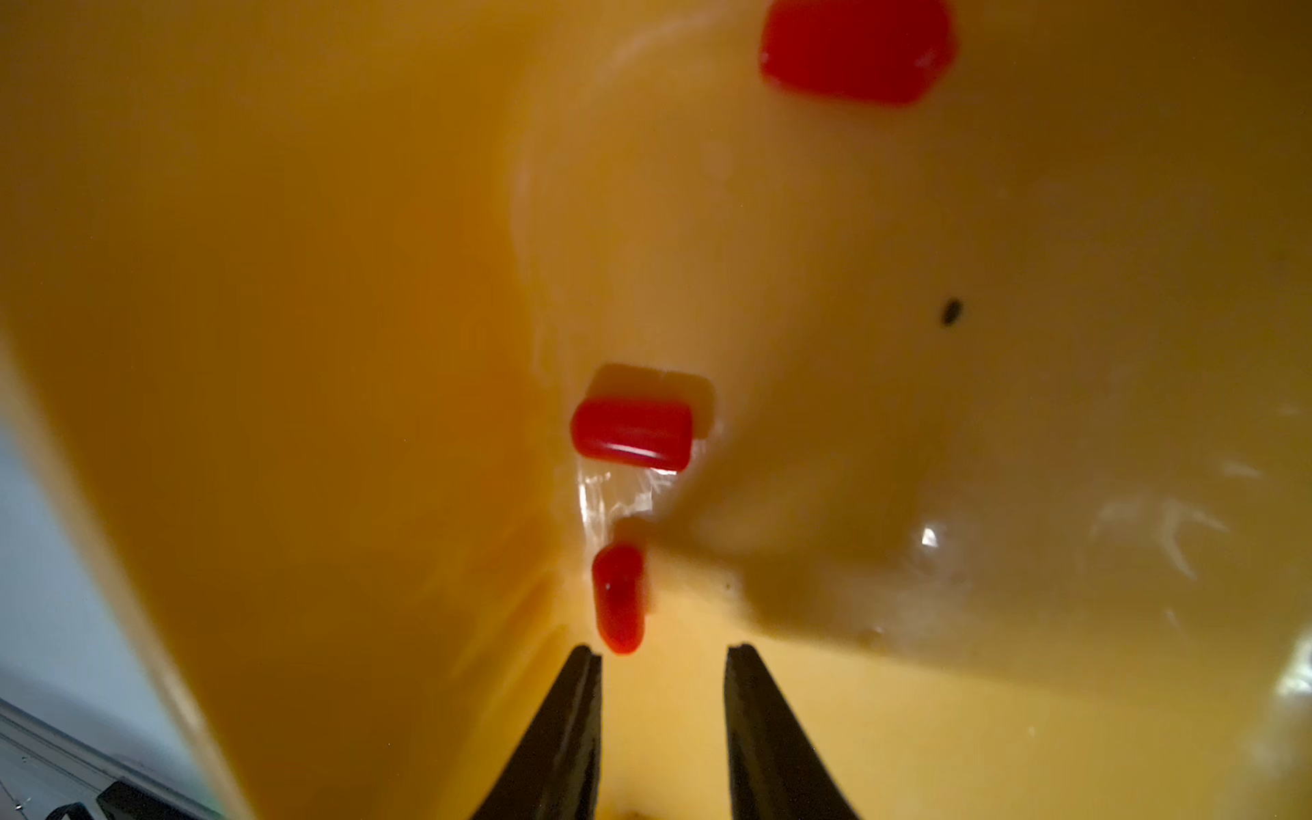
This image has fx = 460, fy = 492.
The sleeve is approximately 0.012 metres in width.
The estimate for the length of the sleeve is 0.026 metres.
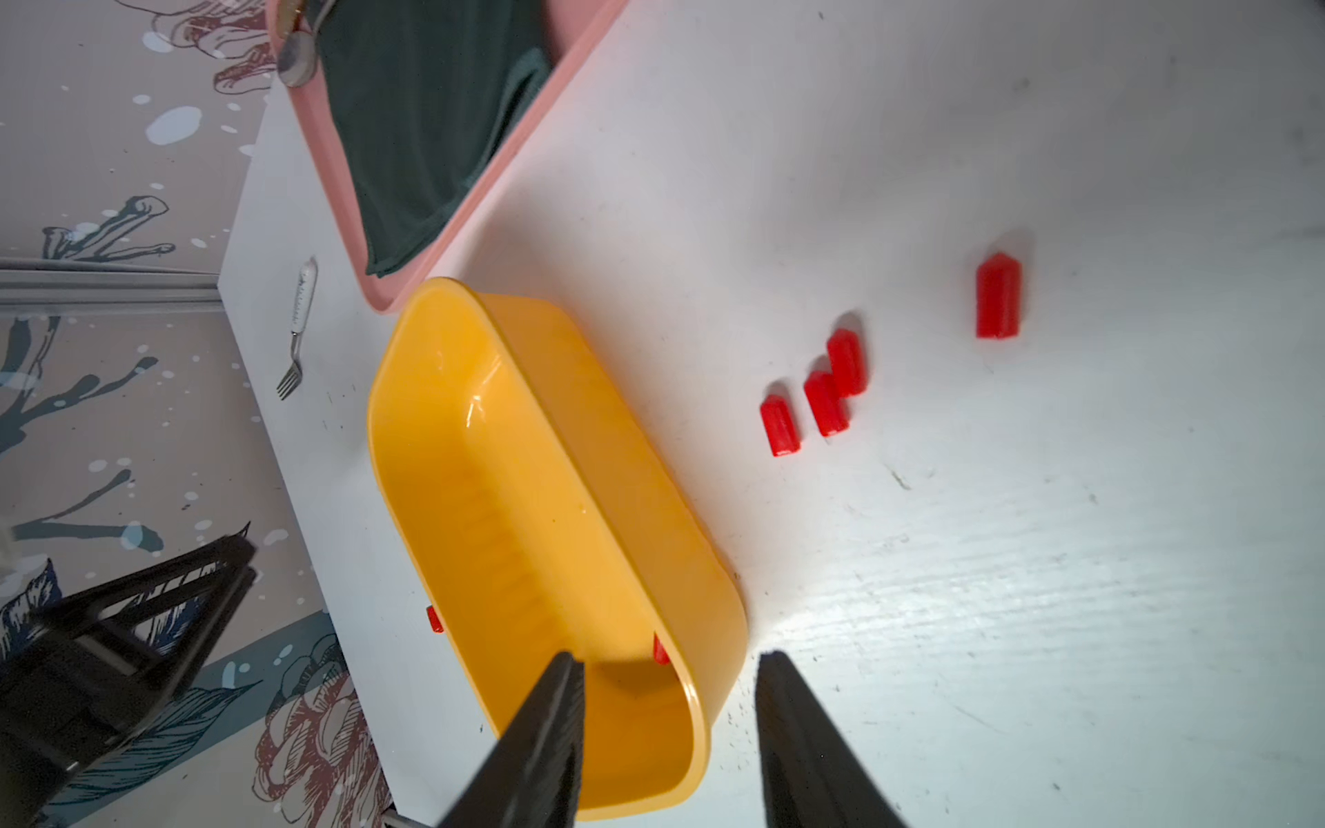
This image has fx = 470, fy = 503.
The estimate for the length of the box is 0.242 metres.
